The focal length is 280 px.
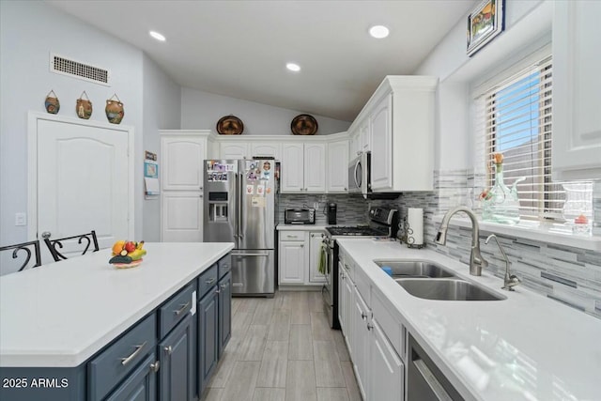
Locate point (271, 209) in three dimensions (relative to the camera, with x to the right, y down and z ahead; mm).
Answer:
(-382, 125, 3785)

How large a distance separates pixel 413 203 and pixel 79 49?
3.79 metres

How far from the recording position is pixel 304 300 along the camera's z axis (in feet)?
12.0

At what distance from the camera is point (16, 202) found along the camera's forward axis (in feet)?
8.70

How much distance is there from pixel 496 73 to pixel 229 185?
9.88 feet

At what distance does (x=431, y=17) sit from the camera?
1834 millimetres

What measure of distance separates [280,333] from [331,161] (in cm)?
245

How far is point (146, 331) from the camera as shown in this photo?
3.50 feet

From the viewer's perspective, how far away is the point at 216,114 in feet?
15.2

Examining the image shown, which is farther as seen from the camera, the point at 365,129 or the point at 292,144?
the point at 292,144

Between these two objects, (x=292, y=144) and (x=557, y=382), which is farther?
(x=292, y=144)

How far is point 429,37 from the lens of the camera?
2.04 meters

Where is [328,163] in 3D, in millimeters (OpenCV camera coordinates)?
(415, -548, 4246)

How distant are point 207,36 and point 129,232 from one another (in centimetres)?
231

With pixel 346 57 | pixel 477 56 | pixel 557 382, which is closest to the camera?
pixel 557 382

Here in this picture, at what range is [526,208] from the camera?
4.86ft

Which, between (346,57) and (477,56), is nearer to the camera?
(477,56)

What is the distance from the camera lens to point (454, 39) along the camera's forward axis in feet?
6.20

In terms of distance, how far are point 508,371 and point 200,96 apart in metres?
4.98

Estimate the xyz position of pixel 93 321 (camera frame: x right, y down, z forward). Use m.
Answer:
(-0.63, 0.37, 0.87)

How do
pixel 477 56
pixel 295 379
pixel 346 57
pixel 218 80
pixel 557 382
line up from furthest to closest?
pixel 218 80 → pixel 346 57 → pixel 295 379 → pixel 477 56 → pixel 557 382

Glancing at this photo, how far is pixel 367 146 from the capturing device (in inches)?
112

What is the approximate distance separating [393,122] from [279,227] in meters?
2.30
